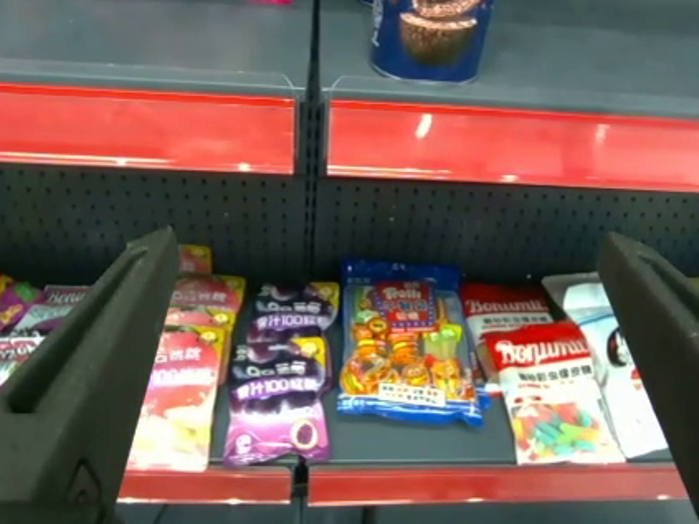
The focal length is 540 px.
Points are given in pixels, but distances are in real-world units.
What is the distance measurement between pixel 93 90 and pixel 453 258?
57.0 centimetres

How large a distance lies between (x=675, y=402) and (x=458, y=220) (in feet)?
2.075

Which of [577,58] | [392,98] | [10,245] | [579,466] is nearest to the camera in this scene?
[392,98]

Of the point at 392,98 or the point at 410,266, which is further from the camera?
the point at 410,266

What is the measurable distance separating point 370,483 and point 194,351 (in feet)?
0.802

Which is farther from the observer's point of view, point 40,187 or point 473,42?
point 40,187

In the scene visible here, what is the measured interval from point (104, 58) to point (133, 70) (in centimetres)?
3.0

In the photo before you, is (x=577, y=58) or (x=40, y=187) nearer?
(x=577, y=58)

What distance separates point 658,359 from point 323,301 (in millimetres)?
604

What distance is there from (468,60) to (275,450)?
1.396 feet

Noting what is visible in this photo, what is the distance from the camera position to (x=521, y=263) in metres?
0.780

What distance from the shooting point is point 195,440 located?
559 millimetres

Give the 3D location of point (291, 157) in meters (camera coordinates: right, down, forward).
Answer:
(-0.031, -0.055, 0.289)

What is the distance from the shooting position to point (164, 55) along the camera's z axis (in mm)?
304

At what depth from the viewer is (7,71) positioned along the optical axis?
276 millimetres

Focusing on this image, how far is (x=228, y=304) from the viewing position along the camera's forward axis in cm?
68.8

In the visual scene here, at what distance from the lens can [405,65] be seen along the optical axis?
298mm

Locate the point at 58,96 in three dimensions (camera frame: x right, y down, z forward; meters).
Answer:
(-0.148, -0.084, 0.275)

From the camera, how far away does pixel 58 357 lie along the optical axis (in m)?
0.086

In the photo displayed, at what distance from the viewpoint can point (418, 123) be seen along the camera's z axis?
0.932ft

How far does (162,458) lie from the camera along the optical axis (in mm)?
546

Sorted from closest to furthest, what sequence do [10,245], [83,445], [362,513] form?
[83,445] < [10,245] < [362,513]

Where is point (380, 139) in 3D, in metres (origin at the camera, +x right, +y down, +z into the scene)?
(0.017, -0.064, 0.285)
